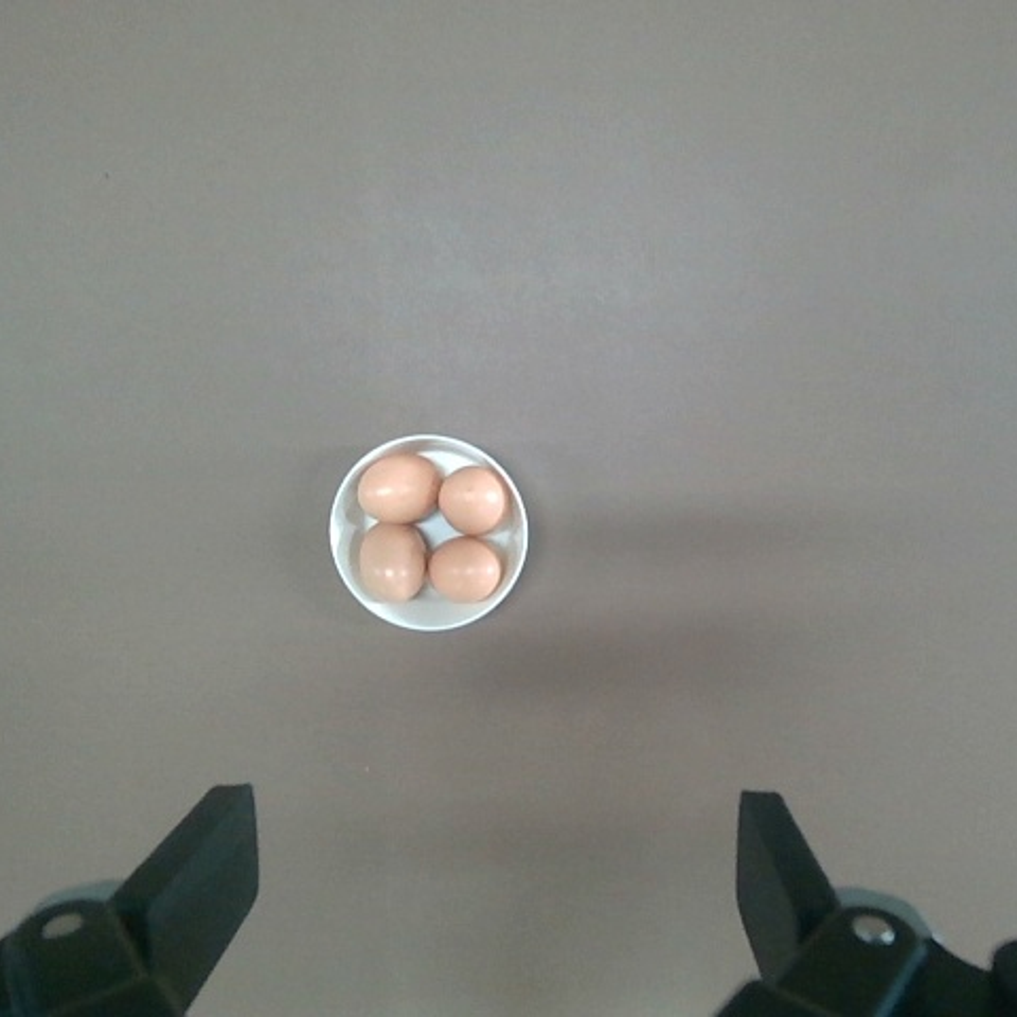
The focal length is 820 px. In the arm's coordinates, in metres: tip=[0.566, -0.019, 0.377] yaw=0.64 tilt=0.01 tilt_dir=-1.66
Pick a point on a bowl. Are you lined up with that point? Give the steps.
Bowl: pixel (431, 615)
Spot straight below the gripper: (540, 534)
Gap right in the image ≈ -0.068 m
Gap up in the image ≈ -0.044 m
Image right, in the arm's axes = (cos(yaw), sin(yaw)) = (cos(0.64), sin(0.64)) = (0.802, 0.597)
Image up, in the arm's axes = (-sin(yaw), cos(yaw)) = (-0.597, 0.802)
Move = gap right · image right + gap up · image up = -0.068 · (0.802, 0.597) + (-0.044) · (-0.597, 0.802) = (-0.028, -0.076) m
New position = tip + move = (0.566, -0.019) + (-0.028, -0.076) = (0.538, -0.095) m
Distance to move = √((-0.028)² + (-0.076)²) = 0.081 m
Lined up (within 0.02 m)? 0.081 ≥ 0.02, so no
